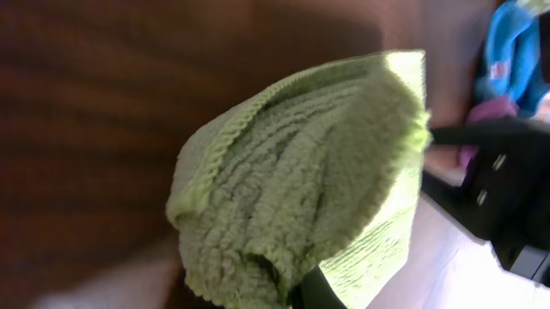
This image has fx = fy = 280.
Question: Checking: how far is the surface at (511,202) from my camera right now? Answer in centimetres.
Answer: 14.3

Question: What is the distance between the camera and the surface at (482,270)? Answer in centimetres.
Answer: 73.9

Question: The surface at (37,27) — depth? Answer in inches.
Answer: 2.5

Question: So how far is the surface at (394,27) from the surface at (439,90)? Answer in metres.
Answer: 0.119

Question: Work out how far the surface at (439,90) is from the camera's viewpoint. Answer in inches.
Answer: 10.7

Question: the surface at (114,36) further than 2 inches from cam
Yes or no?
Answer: Yes

